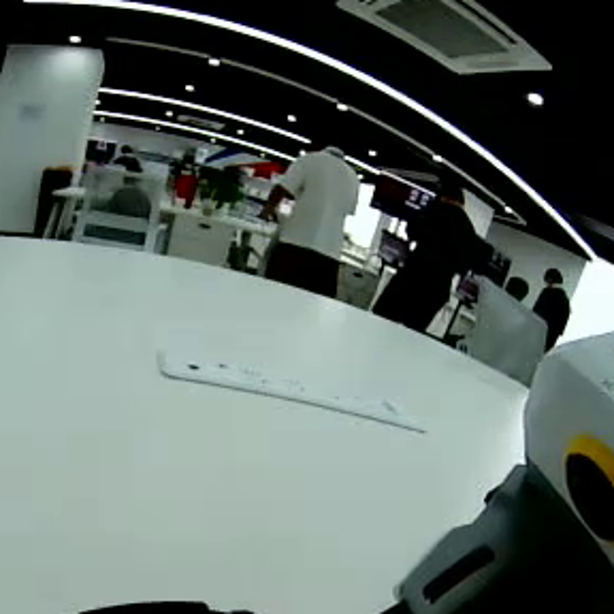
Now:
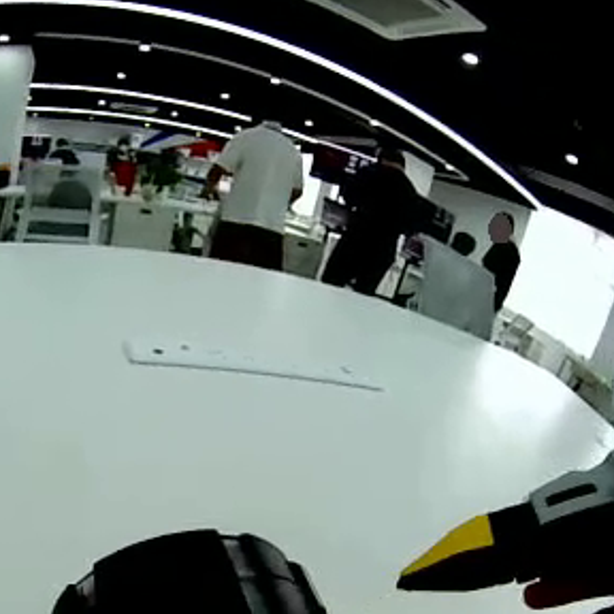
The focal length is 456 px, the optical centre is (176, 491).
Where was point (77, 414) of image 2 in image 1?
[95, 426]
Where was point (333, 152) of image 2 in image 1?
[395, 184]
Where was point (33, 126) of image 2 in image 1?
[99, 131]
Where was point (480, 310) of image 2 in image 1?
[530, 357]
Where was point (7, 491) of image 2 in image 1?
[3, 502]
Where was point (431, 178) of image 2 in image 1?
[490, 219]
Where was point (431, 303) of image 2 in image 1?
[481, 346]
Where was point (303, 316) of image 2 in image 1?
[350, 346]
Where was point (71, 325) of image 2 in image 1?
[106, 330]
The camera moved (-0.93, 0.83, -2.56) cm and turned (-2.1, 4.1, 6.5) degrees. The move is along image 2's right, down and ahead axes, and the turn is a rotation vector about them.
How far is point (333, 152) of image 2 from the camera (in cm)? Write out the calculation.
Match in image 1: (395, 184)
Lens distortion: too large to triangulate
Depth by eye ≈ 335.7 cm
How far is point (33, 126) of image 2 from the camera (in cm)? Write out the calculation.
Match in image 1: (99, 131)
Lens distortion: too large to triangulate
Depth by eye ≈ 443.7 cm
